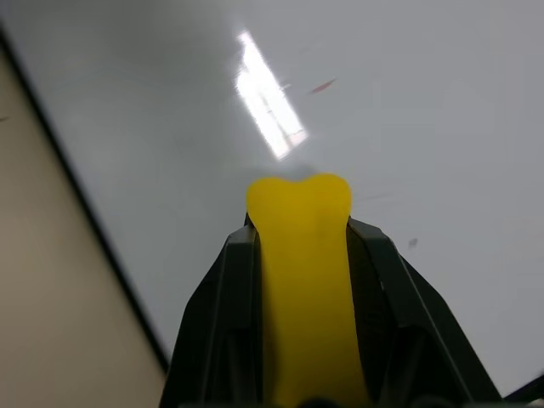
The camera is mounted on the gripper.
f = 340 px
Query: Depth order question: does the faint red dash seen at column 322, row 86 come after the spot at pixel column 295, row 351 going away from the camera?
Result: yes
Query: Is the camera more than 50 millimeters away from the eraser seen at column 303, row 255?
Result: yes
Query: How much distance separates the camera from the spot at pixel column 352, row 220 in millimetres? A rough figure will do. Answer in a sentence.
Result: The picture puts the spot at pixel column 352, row 220 at a depth of 96 millimeters.
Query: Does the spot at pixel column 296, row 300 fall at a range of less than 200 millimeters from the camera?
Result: yes
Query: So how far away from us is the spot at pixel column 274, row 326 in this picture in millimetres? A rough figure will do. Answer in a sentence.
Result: The depth of the spot at pixel column 274, row 326 is 82 millimeters.
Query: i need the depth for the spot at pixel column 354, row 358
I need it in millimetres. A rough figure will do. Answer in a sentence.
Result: The spot at pixel column 354, row 358 is at a depth of 78 millimeters.
